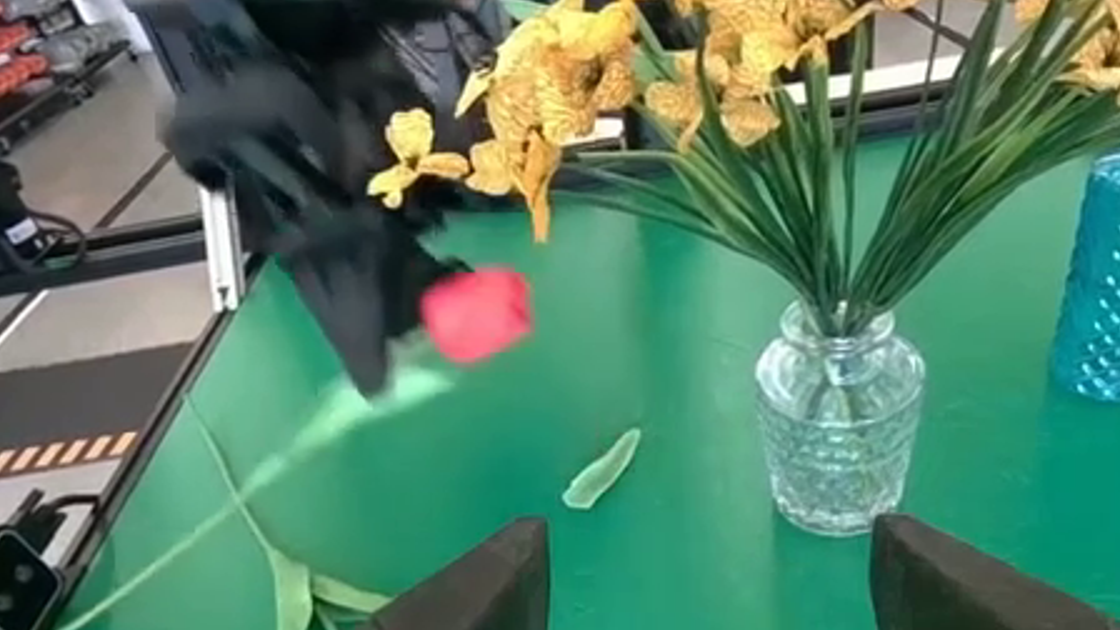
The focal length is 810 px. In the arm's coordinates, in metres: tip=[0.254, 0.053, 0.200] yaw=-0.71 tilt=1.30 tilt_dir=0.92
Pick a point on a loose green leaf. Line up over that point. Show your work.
Loose green leaf: pixel (603, 463)
Going straight down, the gripper lands: below the picture
Error right in the picture ~ -0.064 m
Error up in the picture ~ 0.264 m
Picture right, in the arm's axes = (cos(yaw), sin(yaw)) = (cos(-0.71), sin(-0.71)) = (0.758, -0.652)
Picture up, in the arm's axes = (-sin(yaw), cos(yaw)) = (0.652, 0.758)
Move = error right * picture right + error up * picture up = -0.064 * (0.758, -0.652) + 0.264 * (0.652, 0.758) = (0.124, 0.242) m
New position = tip + move = (0.254, 0.053) + (0.124, 0.242) = (0.378, 0.295) m
Length of the move = sqrt(0.124**2 + 0.242**2) = 0.272 m
Lined up before the move (within 0.02 m)? 0.272 >= 0.02, so no
